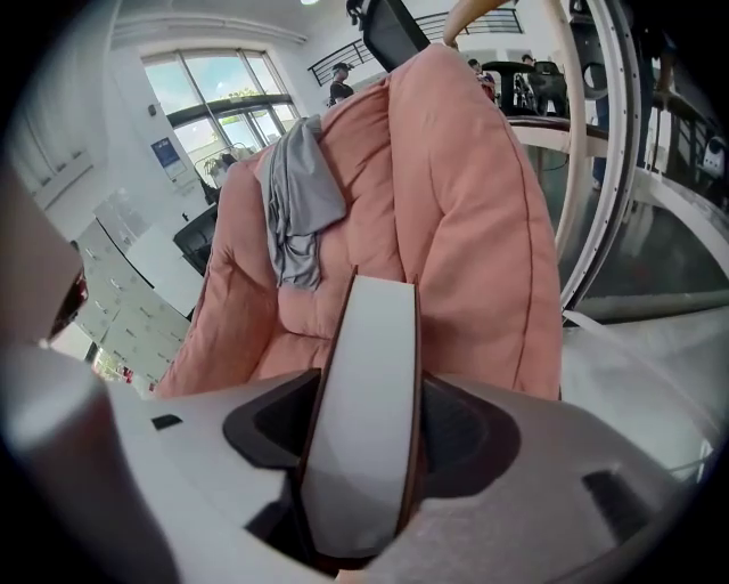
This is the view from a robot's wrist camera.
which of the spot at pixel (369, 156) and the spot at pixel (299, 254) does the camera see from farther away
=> The spot at pixel (299, 254) is deeper.
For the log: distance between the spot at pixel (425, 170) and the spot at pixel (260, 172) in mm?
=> I get 423mm.
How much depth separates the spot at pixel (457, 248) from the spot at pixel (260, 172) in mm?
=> Around 220mm deeper.
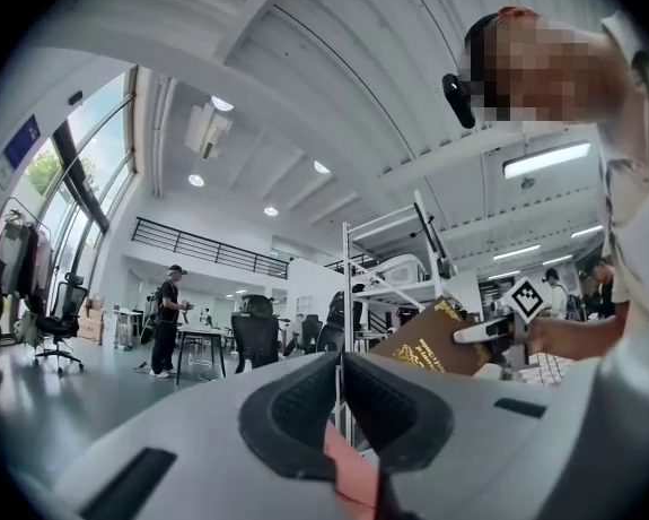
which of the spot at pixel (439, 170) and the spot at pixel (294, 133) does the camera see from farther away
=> The spot at pixel (439, 170) is deeper.
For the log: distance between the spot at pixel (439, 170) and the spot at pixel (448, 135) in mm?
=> I get 385mm.
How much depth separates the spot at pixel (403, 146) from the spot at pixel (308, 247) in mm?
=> Around 7456mm deeper.
